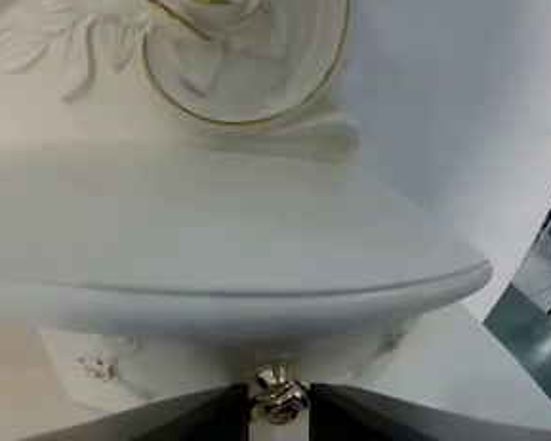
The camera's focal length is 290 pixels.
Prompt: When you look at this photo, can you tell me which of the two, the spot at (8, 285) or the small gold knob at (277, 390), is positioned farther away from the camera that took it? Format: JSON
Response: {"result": "small gold knob at (277, 390)"}

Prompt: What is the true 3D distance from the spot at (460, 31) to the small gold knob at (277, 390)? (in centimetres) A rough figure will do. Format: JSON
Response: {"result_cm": 34}

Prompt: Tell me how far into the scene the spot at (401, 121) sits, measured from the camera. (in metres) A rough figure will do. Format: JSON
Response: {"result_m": 0.26}

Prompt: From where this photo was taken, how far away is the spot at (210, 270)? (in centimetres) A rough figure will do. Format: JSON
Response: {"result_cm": 7}

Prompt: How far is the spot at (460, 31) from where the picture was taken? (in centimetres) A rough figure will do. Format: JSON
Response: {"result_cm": 24}

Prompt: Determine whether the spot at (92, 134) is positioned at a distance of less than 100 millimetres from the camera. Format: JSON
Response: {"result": false}

